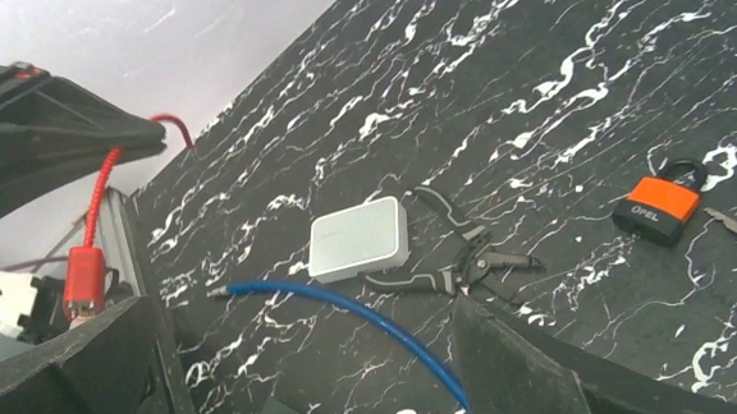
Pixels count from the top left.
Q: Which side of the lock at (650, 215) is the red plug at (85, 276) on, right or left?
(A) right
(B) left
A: (B) left
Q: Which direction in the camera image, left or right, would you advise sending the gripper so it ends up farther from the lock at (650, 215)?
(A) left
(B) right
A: (A) left
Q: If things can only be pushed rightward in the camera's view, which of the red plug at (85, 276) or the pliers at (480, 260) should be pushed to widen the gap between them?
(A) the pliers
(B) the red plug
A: (A) the pliers
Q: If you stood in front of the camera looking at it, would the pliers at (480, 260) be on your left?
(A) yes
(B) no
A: (A) yes
